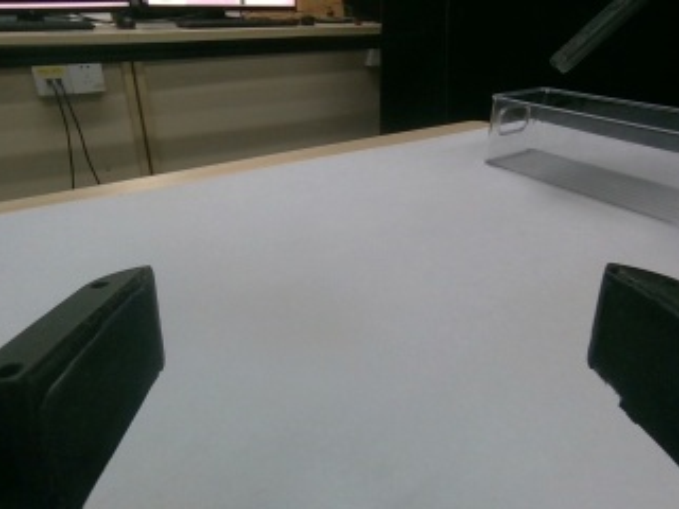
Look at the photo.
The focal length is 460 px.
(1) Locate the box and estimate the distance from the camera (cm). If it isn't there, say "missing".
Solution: 643,160, 38.5 cm
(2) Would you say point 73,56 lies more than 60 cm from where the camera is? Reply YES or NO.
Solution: YES
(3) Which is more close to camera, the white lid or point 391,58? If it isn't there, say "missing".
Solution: missing
